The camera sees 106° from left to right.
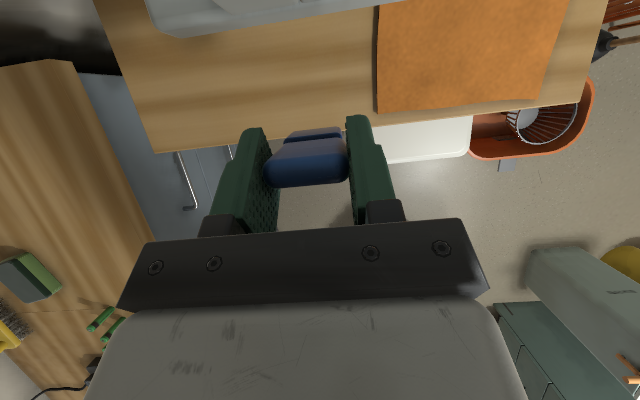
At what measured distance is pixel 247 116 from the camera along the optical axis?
11.21 inches

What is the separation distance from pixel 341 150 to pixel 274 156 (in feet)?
0.102

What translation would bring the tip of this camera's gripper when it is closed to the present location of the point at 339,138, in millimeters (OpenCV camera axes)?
(17, -9, 8)

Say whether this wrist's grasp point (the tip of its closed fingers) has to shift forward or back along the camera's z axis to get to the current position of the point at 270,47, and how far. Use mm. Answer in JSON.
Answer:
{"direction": "forward", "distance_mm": 126}

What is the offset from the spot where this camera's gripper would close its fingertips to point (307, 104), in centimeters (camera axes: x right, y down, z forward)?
(-0.9, -8.3, 14.7)

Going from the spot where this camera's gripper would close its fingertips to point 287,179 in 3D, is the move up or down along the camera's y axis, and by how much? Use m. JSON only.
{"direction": "down", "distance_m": 0.017}

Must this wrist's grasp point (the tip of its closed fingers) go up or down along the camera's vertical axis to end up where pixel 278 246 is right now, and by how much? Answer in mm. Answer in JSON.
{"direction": "down", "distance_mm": 39}

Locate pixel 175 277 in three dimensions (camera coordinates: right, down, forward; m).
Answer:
(-0.040, 0.021, 0.067)

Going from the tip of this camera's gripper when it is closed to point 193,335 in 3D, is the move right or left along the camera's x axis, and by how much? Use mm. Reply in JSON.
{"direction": "left", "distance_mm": 24}

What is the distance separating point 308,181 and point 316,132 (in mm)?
55

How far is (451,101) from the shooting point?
0.261 m

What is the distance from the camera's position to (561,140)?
2.997 ft

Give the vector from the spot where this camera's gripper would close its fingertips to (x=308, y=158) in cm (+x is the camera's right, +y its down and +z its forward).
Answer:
(0.1, 0.8, -2.5)

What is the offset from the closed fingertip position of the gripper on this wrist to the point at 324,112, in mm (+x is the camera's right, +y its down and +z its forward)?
(11, -75, 150)

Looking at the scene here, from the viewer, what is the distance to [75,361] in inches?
22.58

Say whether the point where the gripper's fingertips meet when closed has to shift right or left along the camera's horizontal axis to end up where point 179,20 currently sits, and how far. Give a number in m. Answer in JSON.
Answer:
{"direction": "left", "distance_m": 0.052}

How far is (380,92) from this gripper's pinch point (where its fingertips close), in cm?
17.5

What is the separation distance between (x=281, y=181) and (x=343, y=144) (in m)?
0.041

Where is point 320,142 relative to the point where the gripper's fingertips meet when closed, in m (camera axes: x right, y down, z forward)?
(0.006, -0.005, 0.001)

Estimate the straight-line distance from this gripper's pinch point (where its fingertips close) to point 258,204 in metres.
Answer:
0.044
